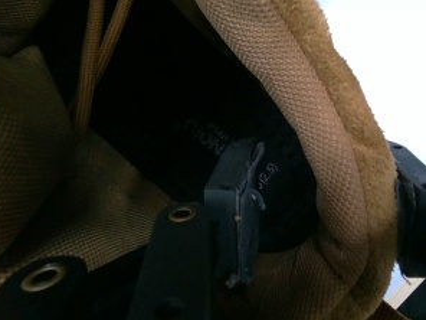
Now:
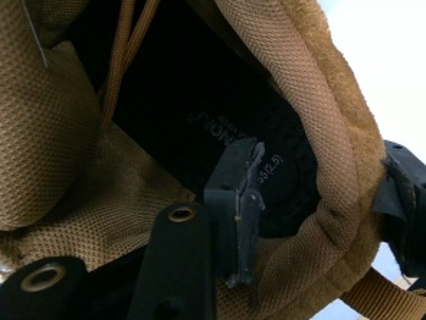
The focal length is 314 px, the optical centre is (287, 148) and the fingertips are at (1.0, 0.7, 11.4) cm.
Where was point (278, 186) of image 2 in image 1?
[274, 197]
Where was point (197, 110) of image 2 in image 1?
[185, 117]
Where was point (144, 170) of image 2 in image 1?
[128, 185]
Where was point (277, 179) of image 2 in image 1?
[272, 189]
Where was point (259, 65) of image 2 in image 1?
[249, 73]
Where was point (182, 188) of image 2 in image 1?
[170, 202]
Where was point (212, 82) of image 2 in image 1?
[200, 87]
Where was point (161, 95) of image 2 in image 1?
[145, 102]
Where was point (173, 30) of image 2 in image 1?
[155, 31]
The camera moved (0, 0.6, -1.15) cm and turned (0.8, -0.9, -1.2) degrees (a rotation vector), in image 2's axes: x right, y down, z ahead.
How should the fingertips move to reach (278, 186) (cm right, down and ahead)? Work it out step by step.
Same point in image 1: (274, 197)
Lens distortion: small
With the camera's turn undone = (274, 197) rotated by (-0.8, 0.9, 1.2) degrees = (278, 201)
Parallax in y = 201 - 186 = 15 px
Pixels from centre = 201 - 148 = 53 px
Depth = (focal length * move down - pixels from centre * move ahead) / parallax = (314 * 0.6 - 53 * (-1.15)) / 15 = (188.4 - (-60.95)) / 15 = 249.35 / 15 = 16.6 cm
Right of the camera = (x - centre x) * depth / focal length = (278 - 287) * 16.6 / 314 = -0.5 cm
Down from the camera = (y - centre y) * depth / focal length = (186 - 148) * 16.6 / 314 = 2.0 cm
From the fingertips = (right, down, depth) - fingertips = (-0.5, 2.0, 16.6) - (1.0, 0.7, 11.4) = (-1.5, 1.3, 5.2) cm
Between the fingers? no
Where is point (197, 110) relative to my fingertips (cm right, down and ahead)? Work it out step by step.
Same point in image 1: (185, 117)
Lens distortion: small
With the camera's turn undone = (185, 117) rotated by (-0.8, 0.9, 1.2) degrees = (191, 119)
Parallax in y = 119 - 110 = 9 px, too small to triangulate
Depth by eye ~ 16.7 cm
Right of the camera = (x - centre x) * depth / focal length = (197 - 287) * 16.7 / 314 = -4.8 cm
Down from the camera = (y - centre y) * depth / focal length = (110 - 148) * 16.7 / 314 = -2.0 cm
From the fingertips = (right, down, depth) - fingertips = (-4.8, -2.0, 16.7) - (1.0, 0.7, 11.4) = (-5.8, -2.7, 5.3) cm
Between the fingers? no
